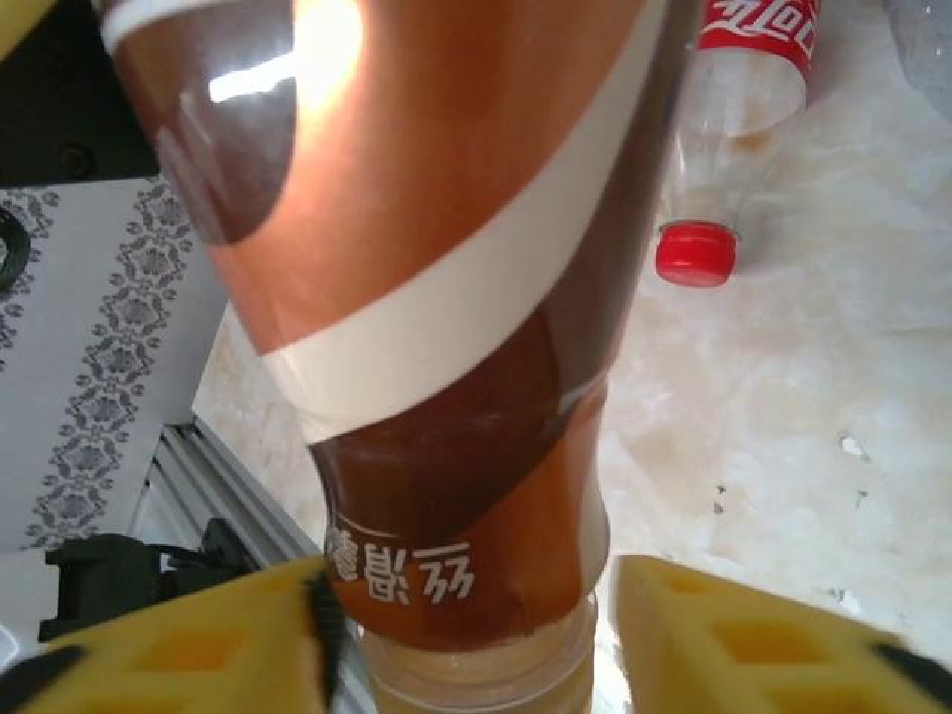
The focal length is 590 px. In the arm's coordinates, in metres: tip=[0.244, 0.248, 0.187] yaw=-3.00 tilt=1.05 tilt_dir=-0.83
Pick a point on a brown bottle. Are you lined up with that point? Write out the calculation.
Brown bottle: pixel (418, 179)
Where the gripper would land if lowered vertically: (480, 584)
Offset right in the picture ≈ 0.037 m (as if seen from straight overhead; perspective puts the point's pixel left of the landing spot)
Offset up in the picture ≈ 0.032 m
Picture right, in the arm's axes = (cos(yaw), sin(yaw)) = (cos(-3.00), sin(-3.00)) = (-0.990, -0.141)
Picture up, in the arm's axes = (-sin(yaw), cos(yaw)) = (0.141, -0.990)
Move = offset right * picture right + offset up * picture up = 0.037 * (-0.990, -0.141) + 0.032 * (0.141, -0.990) = (-0.032, -0.037) m
New position = tip + move = (0.244, 0.248) + (-0.032, -0.037) = (0.212, 0.211) m
Distance to move = sqrt((-0.032)^2 + (-0.037)^2) = 0.049 m
Lined up (within 0.02 m)? 0.049 >= 0.02, so no
